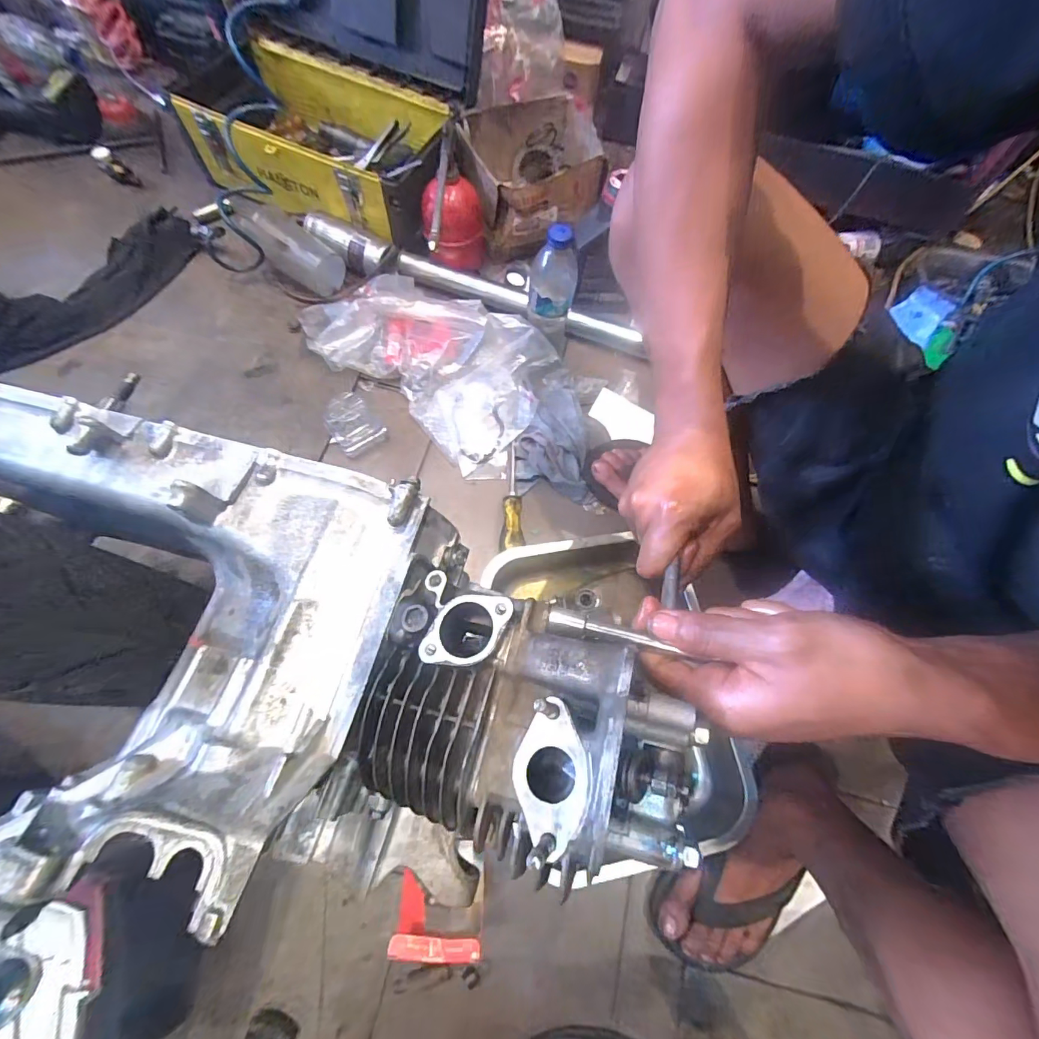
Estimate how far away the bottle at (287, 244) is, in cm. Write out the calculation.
Edges: (241, 212), (341, 290)
Physical size parallel to the image plane ≈ 20.7 cm
Apparent size = √((341 - 241)² + (290 - 212)²) = 127 px
Focal length ≈ 450 px
Distance = focal length × physical size / apparent size = 450 × 20.7 / 127 = 73.3 cm
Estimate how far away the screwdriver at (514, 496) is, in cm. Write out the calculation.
Edges: (512, 444), (512, 547)
Physical size parallel to the image plane ≈ 14.8 cm
Apparent size = 547 - 444 = 103 px
Distance = focal length × physical size / apparent size = 450 × 14.8 / 103 = 64.7 cm
